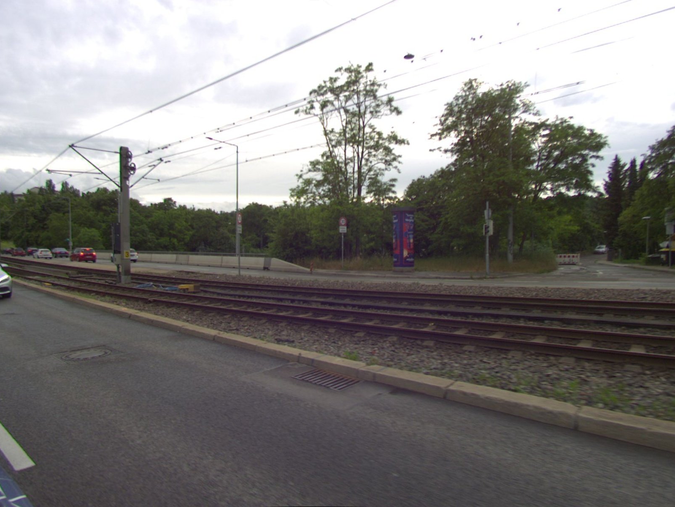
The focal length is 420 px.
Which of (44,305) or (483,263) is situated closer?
(44,305)

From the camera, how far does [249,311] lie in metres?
9.80

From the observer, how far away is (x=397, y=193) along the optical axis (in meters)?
37.8

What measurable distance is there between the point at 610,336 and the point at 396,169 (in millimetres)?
26547

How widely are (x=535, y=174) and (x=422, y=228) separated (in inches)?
361

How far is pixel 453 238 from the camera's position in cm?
3476

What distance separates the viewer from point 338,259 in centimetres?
3733

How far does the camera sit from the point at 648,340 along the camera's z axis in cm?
651

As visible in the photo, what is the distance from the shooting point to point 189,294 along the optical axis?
14.2 meters

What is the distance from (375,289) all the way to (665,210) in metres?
34.0

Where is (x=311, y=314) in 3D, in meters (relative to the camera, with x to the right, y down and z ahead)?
(-0.64, 1.44, 10.26)

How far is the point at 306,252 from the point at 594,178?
23582 mm

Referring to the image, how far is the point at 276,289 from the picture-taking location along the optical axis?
16.8 m

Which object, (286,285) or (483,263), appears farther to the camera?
(483,263)

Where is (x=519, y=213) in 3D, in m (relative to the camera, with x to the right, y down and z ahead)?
(13.79, -2.95, 32.73)

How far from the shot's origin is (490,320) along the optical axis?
8567mm

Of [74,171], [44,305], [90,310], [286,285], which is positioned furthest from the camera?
[74,171]

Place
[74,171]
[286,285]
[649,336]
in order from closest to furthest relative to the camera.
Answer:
[649,336]
[286,285]
[74,171]

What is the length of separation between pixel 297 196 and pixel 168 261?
18309 mm

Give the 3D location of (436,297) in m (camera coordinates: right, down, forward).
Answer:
(2.56, 1.11, 11.10)

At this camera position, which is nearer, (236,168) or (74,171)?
(74,171)

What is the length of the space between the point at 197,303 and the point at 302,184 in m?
21.6

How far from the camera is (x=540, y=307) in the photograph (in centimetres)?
963
